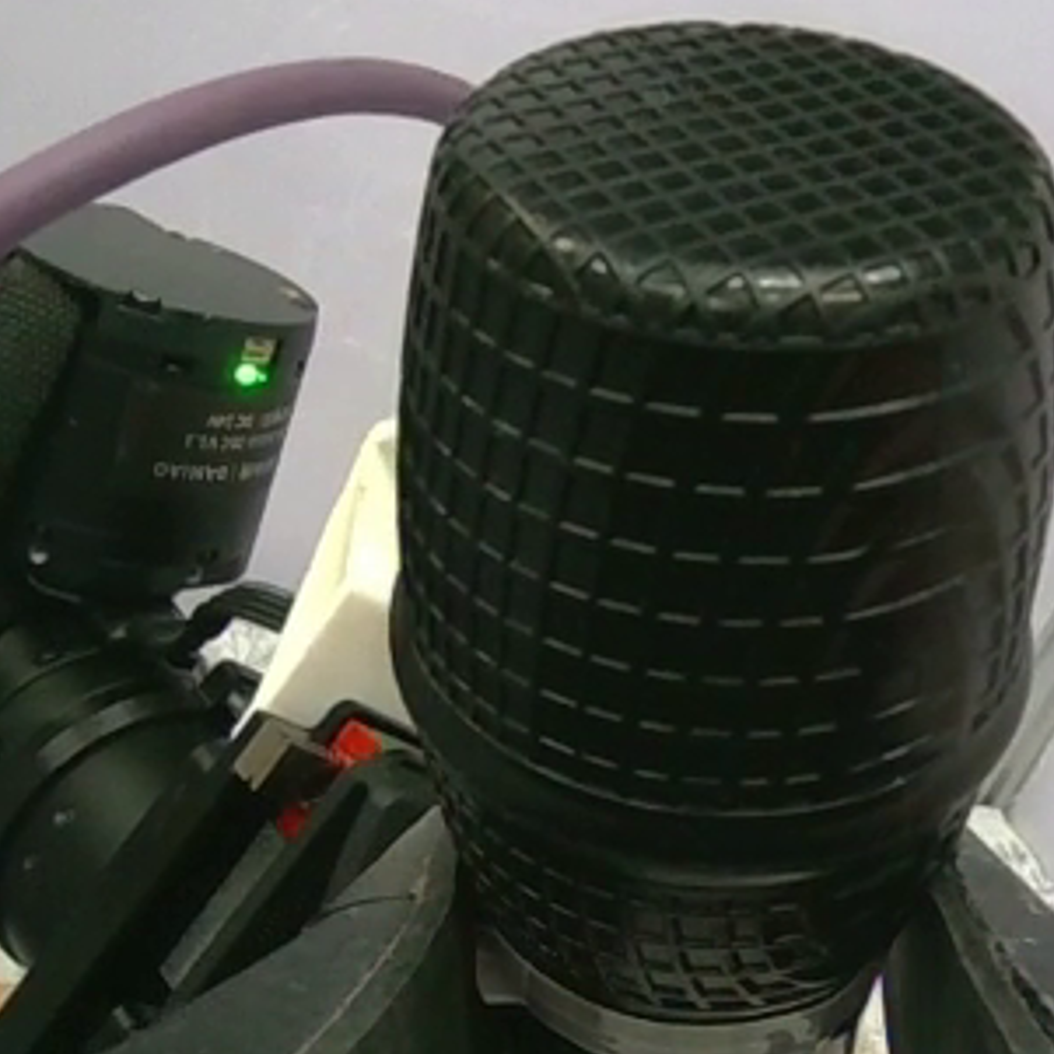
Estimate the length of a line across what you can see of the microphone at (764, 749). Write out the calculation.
True size ≈ 4.0 cm
Edges: (424, 738), (997, 758)
Size in the image = √((997 − 424)² + (758 − 738)²) = 573 px
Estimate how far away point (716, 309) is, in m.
0.083
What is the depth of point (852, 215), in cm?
8.8
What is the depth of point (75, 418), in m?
0.250
